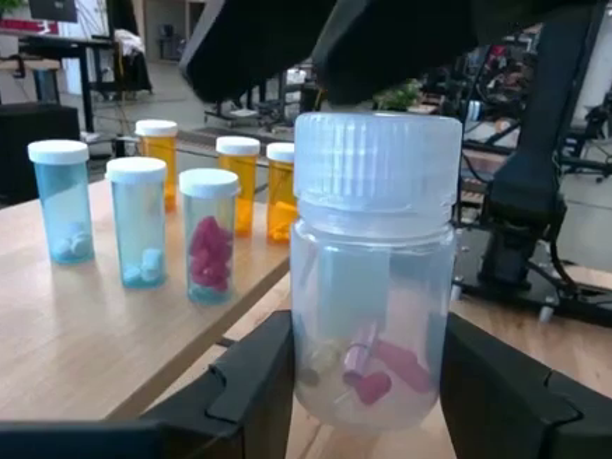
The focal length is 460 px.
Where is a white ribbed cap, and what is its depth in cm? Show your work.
Position in the image: (378, 161)
Endpoints: (294, 161), (458, 165)
Size in pixels = sqrt((458 - 294)^2 + (165 - 161)^2) = 164 px
True size ≈ 3.1 cm
Depth = focal length * true size / size in pixels = 460 * 3.1 / 164 = 8.7 cm
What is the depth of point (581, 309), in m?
0.538
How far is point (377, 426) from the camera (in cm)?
9.4
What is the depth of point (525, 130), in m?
0.502
